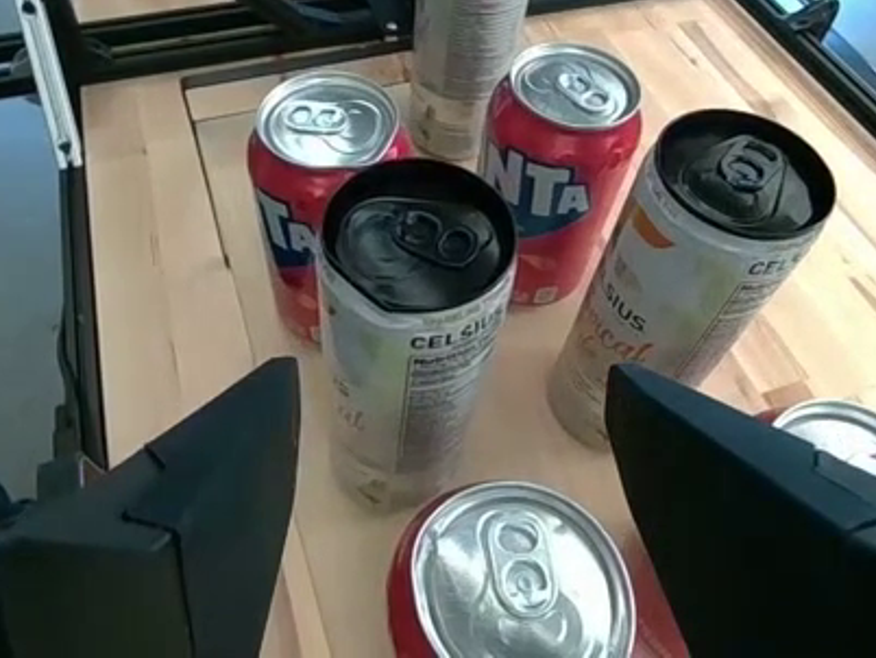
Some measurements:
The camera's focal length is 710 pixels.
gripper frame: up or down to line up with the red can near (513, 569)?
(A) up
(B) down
(B) down
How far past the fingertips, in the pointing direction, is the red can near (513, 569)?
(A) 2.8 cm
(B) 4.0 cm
(B) 4.0 cm
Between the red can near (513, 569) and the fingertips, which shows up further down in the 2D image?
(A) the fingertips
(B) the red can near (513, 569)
(B) the red can near (513, 569)
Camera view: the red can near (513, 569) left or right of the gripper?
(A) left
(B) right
(B) right
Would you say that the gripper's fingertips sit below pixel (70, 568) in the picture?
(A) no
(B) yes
(A) no
